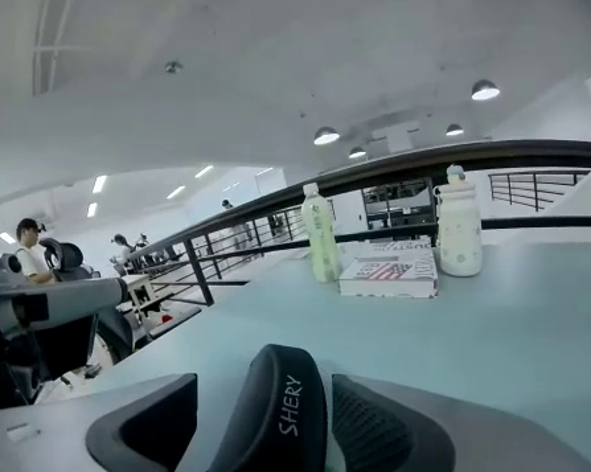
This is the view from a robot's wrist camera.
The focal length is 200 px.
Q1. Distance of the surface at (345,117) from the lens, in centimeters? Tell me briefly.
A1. From the lens, the surface at (345,117) is about 547.9 centimeters away.

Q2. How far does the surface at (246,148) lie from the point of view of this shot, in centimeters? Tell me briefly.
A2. The camera is separated from the surface at (246,148) by 430.3 centimeters.

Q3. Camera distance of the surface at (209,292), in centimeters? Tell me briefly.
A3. Measured from the camera, the surface at (209,292) is 140.7 centimeters away.

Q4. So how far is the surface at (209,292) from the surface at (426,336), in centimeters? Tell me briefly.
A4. Straight-line distance, the surface at (209,292) to the surface at (426,336): 148.7 centimeters.

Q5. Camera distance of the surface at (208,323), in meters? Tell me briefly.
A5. The surface at (208,323) sits 0.365 meters from the camera.

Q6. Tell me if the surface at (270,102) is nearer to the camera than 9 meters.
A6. yes

